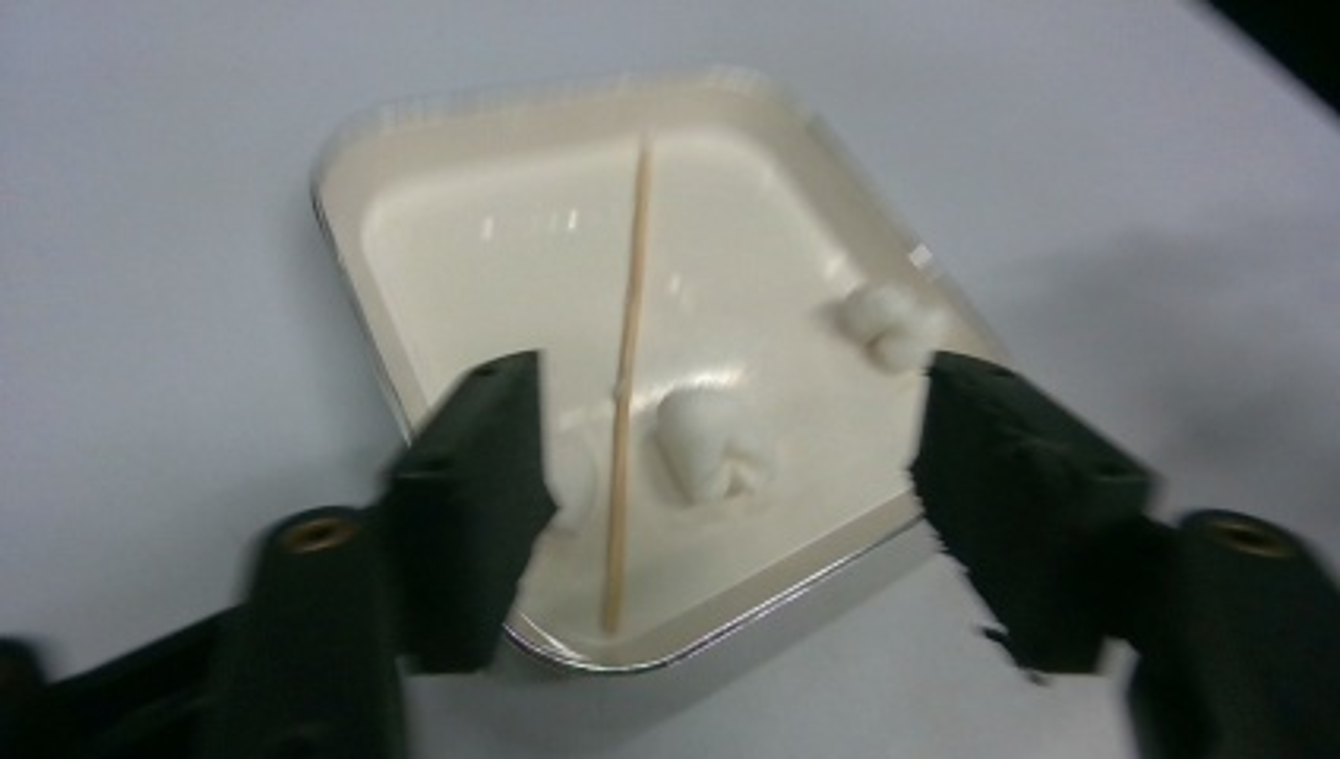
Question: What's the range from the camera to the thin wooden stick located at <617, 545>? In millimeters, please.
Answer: 153 mm.

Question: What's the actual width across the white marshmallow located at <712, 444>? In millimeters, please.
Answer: 21 mm.

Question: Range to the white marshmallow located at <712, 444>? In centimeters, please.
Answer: 15.5 cm.

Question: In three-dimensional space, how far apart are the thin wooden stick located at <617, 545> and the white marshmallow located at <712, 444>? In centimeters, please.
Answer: 3.1 cm.

